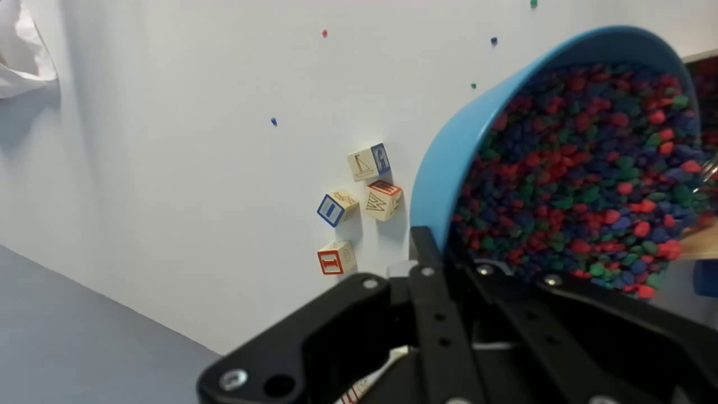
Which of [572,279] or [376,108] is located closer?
[572,279]

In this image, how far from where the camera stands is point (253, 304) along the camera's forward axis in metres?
0.635

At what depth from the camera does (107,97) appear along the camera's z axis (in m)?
0.659

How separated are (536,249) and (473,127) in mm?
104

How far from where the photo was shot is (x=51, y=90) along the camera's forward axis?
2.413 ft

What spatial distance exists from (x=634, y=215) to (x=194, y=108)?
533mm

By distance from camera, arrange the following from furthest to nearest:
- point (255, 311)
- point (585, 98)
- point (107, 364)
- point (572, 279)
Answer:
point (107, 364), point (255, 311), point (585, 98), point (572, 279)

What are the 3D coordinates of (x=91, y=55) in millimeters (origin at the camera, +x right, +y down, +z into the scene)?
(-426, -235, 648)

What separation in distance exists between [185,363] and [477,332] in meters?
0.722

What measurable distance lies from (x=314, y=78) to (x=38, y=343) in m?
0.708

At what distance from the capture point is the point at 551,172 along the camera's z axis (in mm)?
215

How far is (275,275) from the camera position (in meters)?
0.590

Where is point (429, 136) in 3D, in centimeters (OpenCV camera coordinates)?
(6.7, -6.9, 41.3)

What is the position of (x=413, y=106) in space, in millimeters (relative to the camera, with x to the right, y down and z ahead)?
(51, -98, 412)

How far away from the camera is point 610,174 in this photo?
0.214 metres

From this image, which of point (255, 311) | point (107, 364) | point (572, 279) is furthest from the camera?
point (107, 364)

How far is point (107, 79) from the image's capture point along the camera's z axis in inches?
25.41

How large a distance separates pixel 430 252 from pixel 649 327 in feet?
0.209

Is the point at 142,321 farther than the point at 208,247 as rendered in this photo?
Yes

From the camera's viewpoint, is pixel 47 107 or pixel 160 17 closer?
pixel 160 17

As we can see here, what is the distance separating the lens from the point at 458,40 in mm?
373

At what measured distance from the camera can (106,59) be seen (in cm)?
63.3

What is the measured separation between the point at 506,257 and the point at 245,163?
0.413 metres
